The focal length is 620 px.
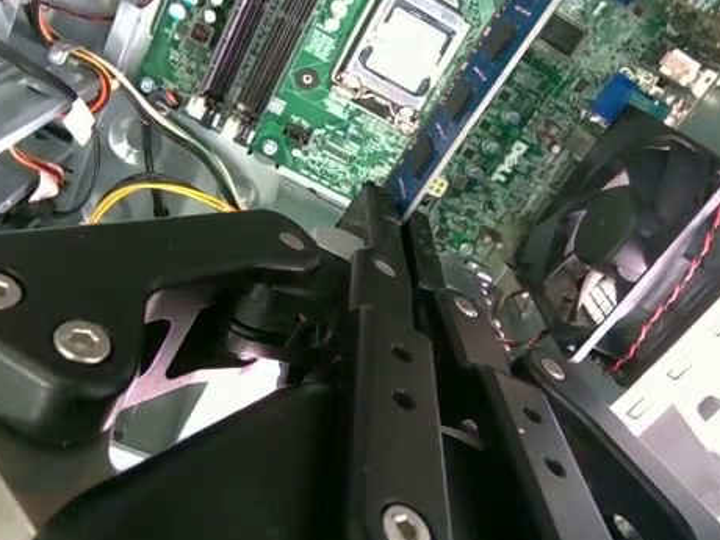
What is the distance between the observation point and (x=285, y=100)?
33.3cm

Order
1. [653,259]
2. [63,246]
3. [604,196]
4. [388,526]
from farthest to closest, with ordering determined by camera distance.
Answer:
1. [604,196]
2. [653,259]
3. [63,246]
4. [388,526]

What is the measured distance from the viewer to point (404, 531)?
64mm

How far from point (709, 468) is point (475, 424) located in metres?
0.308

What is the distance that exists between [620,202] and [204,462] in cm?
23.8

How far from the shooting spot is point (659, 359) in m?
0.229

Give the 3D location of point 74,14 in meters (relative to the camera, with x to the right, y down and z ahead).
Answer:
(-0.151, -0.135, 0.320)

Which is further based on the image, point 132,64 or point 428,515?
point 132,64

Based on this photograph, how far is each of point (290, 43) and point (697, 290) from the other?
0.218m

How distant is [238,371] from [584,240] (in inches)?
8.04

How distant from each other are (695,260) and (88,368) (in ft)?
0.690

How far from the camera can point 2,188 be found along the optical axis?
0.909 feet

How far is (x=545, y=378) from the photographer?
0.111 metres

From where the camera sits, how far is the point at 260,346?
11.2cm

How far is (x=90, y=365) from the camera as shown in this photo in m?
0.070

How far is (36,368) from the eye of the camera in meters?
0.066

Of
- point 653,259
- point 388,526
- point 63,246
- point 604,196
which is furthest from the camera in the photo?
point 604,196

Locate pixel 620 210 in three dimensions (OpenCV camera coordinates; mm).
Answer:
(108, -25, 261)

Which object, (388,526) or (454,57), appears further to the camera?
(454,57)

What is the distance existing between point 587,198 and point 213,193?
0.205m

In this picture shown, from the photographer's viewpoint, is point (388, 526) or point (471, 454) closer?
point (388, 526)

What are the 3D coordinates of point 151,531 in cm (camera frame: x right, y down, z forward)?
(-2.0, 2.6, 5.9)

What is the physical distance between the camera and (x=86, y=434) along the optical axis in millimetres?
71
